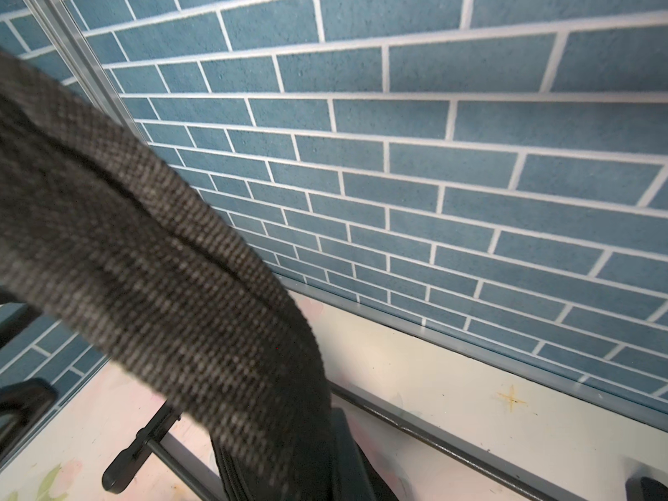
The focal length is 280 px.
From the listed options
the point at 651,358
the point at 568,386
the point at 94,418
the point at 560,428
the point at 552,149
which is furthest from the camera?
the point at 94,418

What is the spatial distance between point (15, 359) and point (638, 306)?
85.3 cm

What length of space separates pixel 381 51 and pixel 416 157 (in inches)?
3.89

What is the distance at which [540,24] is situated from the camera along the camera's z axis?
20.7 cm

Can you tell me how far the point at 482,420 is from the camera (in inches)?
14.91

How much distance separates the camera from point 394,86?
0.892ft

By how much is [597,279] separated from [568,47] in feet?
0.70

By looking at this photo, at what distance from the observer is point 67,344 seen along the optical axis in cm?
49.3

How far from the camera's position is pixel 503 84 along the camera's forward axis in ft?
0.77

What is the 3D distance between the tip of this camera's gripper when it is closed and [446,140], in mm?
268

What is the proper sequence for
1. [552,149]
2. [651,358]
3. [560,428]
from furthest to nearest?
[560,428] → [651,358] → [552,149]

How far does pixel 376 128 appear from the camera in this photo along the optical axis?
0.31 meters

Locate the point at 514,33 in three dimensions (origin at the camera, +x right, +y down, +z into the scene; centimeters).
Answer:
(12.9, -14.6, 21.4)

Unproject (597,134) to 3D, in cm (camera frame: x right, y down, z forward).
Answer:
(20.2, -8.3, 23.0)

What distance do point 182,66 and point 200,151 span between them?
12.3 cm

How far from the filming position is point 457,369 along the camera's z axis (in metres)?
0.43

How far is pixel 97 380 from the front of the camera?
0.48 meters

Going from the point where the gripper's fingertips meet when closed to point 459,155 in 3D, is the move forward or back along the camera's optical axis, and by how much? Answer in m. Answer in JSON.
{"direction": "forward", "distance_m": 0.193}

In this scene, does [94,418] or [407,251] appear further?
[94,418]

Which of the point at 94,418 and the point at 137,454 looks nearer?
the point at 137,454

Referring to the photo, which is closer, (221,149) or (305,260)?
(221,149)

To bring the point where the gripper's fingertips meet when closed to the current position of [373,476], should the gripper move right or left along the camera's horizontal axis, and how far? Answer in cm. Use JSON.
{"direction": "right", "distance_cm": 2.4}

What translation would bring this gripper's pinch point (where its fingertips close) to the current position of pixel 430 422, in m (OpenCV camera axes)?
(0.135, 0.165, 0.290)

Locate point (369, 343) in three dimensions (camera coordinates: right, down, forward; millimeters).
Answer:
(59, 145, 470)

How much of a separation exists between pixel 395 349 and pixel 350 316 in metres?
0.09

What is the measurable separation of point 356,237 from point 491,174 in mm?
194

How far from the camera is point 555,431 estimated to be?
14.25 inches
